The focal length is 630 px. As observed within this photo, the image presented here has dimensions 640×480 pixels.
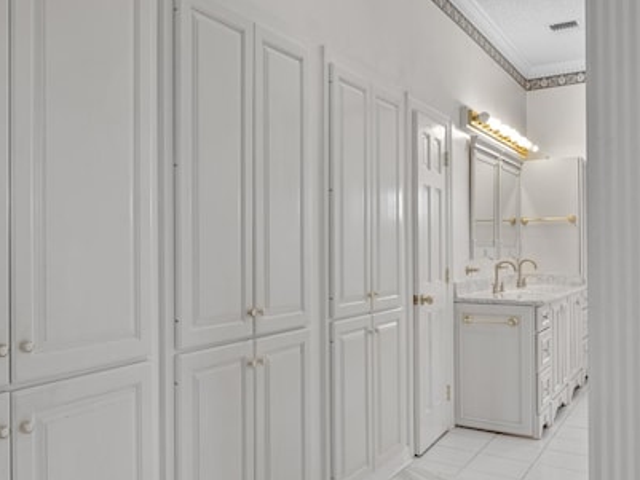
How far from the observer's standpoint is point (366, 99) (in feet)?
10.3

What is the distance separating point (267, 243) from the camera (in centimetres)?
232

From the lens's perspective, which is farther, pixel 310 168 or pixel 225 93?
pixel 310 168

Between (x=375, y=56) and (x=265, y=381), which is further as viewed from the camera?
(x=375, y=56)

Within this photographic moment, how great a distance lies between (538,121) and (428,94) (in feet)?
9.60

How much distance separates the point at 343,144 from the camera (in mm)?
2911

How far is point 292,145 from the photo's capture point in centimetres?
251

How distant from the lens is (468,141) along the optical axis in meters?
4.71

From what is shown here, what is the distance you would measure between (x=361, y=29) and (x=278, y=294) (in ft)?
5.07

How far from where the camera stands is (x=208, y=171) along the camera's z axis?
2.02 m

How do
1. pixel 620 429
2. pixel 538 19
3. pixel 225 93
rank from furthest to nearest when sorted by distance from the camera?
1. pixel 538 19
2. pixel 225 93
3. pixel 620 429

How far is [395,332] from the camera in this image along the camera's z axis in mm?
3447

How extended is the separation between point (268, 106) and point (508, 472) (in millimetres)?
2415

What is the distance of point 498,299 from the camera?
4.26 metres

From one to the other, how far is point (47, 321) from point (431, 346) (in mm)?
2847

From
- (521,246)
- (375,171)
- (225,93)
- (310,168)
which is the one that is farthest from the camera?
(521,246)

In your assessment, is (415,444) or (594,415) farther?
(415,444)

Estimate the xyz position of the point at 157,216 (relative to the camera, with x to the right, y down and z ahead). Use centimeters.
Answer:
(-49, -7, 183)

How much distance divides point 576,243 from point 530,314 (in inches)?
88.3

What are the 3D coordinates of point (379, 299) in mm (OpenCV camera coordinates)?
(293, 301, 3248)

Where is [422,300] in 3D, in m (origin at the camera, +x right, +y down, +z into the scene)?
(0.59, 0.36, 3.76)

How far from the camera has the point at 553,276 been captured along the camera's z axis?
6.18m

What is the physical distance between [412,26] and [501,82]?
7.02 feet
